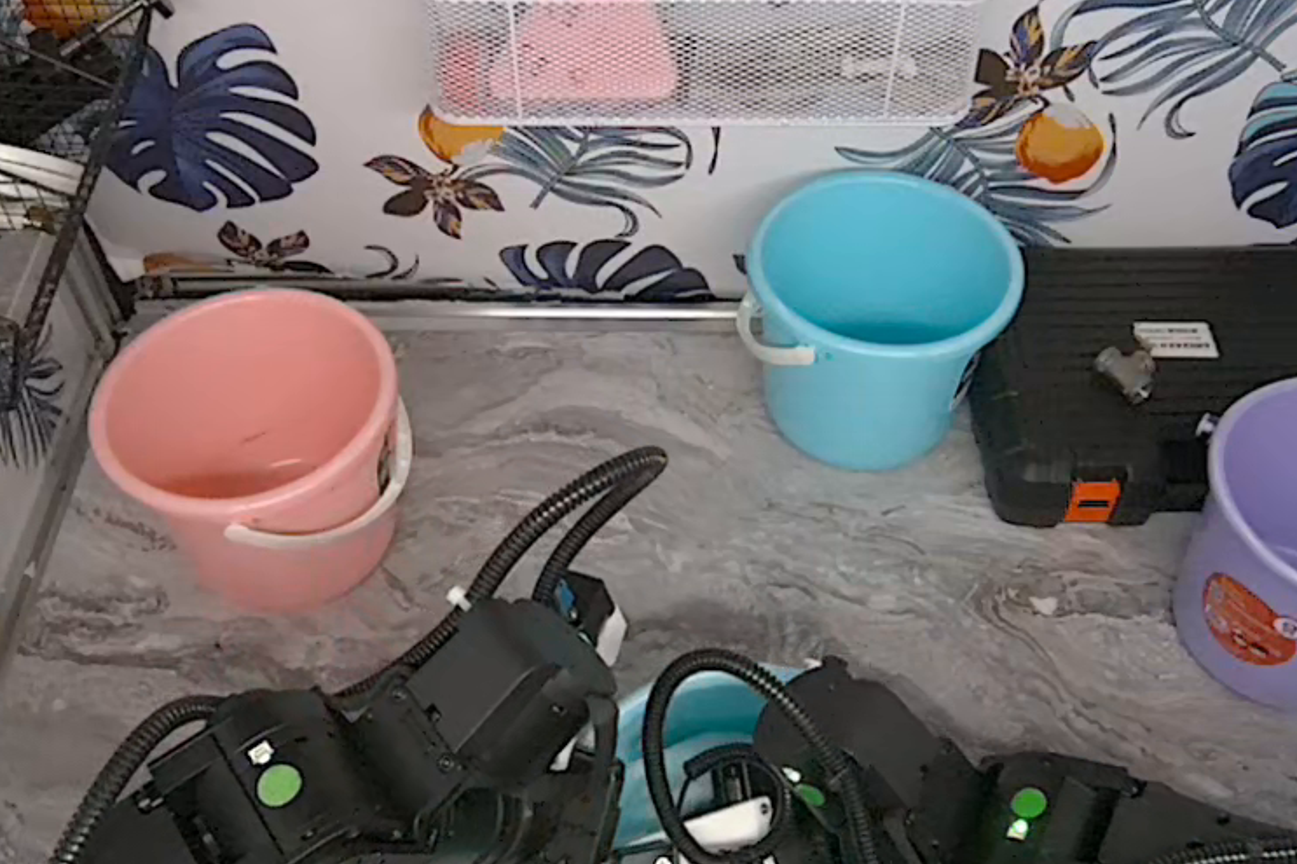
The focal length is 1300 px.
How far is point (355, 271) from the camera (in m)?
1.293
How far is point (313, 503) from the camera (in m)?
0.887
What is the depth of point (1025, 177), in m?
1.154
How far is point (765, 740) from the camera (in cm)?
60.9
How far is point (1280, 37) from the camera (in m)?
1.037
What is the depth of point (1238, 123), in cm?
110.7
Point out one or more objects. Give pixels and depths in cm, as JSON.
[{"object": "pink triangle item", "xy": [594, 20], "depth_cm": 93.9}, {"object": "silver metal pipe fitting", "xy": [1133, 372], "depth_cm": 107.7}, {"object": "black tool case orange latches", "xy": [1095, 397], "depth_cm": 108.2}]
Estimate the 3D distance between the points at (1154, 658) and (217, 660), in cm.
72.9
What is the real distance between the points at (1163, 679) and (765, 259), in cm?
44.8
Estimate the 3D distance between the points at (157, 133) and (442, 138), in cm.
24.7
